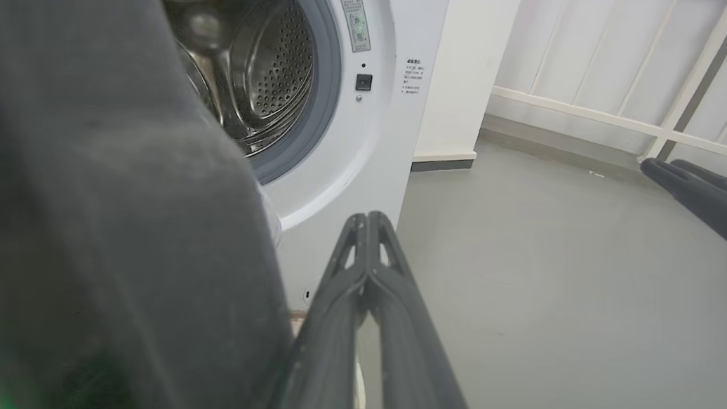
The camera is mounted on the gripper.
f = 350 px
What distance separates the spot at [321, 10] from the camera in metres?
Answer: 0.415
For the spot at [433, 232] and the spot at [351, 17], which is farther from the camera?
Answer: spot at [433, 232]
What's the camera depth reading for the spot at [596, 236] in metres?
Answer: 1.106
